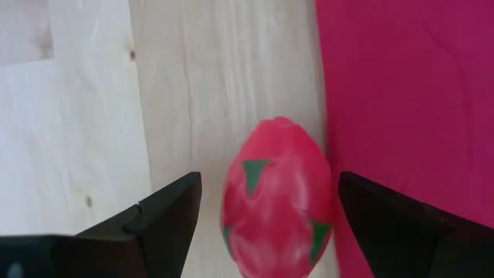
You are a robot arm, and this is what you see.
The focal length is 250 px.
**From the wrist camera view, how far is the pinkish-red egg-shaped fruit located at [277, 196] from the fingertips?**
0.021 m.

